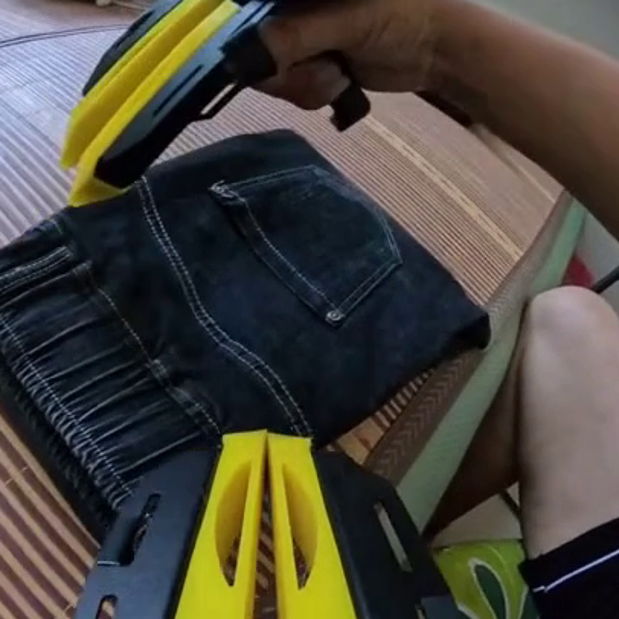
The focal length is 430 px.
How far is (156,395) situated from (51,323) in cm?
8.1

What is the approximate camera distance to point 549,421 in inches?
21.42

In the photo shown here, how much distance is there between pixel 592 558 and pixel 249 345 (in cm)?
51.3

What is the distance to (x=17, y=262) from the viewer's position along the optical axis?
0.791ft

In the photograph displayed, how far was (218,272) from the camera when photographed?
1.101 ft

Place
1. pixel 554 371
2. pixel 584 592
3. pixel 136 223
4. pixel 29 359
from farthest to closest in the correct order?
pixel 554 371 → pixel 584 592 → pixel 136 223 → pixel 29 359

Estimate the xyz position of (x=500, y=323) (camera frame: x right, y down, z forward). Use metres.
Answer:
(0.257, 0.008, 0.558)

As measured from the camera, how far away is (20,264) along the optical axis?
24.2cm

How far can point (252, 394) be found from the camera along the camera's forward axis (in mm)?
272

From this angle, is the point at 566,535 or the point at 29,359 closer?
the point at 29,359

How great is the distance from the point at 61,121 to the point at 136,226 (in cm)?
24.2

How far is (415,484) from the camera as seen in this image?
37.0cm

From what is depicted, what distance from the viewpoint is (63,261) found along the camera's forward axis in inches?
10.27

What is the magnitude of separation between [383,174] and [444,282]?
0.796 feet

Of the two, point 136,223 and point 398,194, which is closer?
point 136,223

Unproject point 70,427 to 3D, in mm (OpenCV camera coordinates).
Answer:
(-133, 59, 207)

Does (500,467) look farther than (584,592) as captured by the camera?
Yes

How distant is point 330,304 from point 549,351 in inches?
15.42

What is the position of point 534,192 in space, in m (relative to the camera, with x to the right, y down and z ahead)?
(0.523, -0.298, 0.953)

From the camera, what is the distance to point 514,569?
1.669 ft

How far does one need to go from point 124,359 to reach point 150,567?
0.657 ft

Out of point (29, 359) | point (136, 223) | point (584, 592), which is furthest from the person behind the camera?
point (584, 592)

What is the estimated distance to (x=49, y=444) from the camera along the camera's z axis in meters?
0.203
